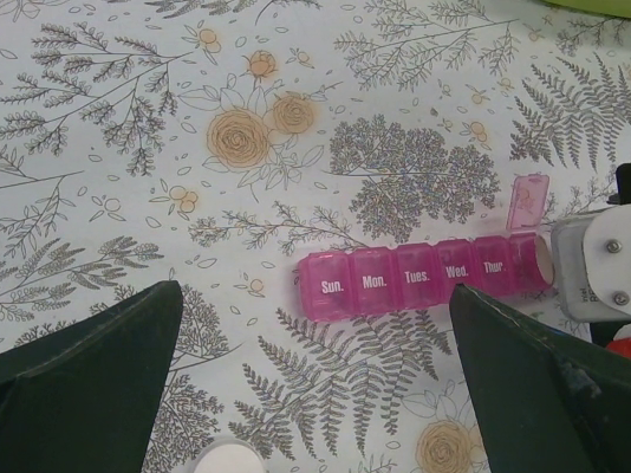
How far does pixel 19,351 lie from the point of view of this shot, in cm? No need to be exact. 9 cm.
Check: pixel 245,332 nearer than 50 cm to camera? yes
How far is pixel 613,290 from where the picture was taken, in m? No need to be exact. The camera is 0.17 m from pixel 613,290.
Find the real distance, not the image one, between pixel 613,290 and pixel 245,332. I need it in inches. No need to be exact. Approximately 7 in.
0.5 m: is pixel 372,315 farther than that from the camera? no
